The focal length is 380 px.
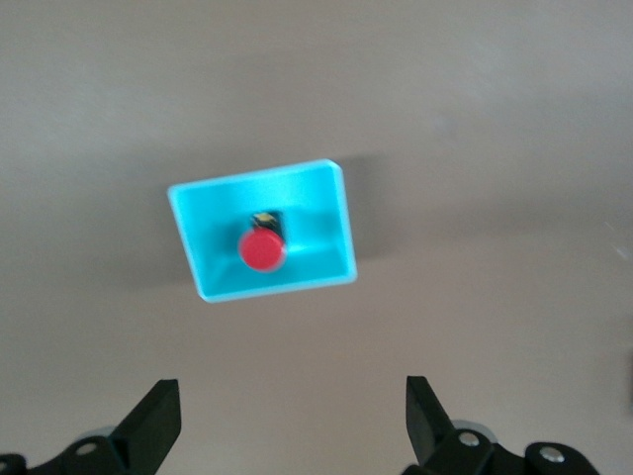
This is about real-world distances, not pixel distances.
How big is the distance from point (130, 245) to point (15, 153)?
0.451ft

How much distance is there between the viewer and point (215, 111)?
1.188 feet

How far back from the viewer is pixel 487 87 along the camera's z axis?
0.354m

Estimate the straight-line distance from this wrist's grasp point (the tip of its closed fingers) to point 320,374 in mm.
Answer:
308

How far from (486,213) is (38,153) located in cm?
45.3

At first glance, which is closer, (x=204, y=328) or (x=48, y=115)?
(x=48, y=115)

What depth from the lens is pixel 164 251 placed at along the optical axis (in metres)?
0.407

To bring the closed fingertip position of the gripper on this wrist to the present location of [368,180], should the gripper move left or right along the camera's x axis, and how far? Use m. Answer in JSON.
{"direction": "right", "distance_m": 0.059}

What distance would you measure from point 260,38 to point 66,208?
0.853ft

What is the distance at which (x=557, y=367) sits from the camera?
45.4 centimetres

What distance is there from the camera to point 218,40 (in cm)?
34.3

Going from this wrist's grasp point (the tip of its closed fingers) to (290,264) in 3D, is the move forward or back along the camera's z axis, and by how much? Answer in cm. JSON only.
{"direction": "forward", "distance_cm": 22.4}

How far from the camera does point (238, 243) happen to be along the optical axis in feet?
1.312

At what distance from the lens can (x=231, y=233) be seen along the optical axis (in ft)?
1.303

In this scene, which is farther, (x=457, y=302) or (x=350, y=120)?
(x=457, y=302)

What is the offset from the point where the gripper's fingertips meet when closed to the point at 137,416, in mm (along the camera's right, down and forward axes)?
(-48, -7, -43)

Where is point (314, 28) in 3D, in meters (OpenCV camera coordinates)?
(-0.005, -0.190, 0.339)

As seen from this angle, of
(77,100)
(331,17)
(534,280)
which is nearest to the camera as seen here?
(331,17)

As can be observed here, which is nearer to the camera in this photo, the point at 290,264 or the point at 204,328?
the point at 290,264

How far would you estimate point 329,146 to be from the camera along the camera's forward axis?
14.66 inches

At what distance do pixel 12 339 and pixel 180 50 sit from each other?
0.381 meters

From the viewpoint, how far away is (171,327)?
43.6 centimetres

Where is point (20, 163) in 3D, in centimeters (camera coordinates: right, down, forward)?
(-29.7, -7.8, 37.8)

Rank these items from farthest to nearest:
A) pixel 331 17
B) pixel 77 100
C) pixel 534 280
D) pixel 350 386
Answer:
1. pixel 350 386
2. pixel 534 280
3. pixel 77 100
4. pixel 331 17

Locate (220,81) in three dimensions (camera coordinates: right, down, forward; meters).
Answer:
(-0.092, -0.148, 0.353)

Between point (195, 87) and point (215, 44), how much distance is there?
4.3cm

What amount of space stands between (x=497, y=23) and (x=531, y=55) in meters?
0.044
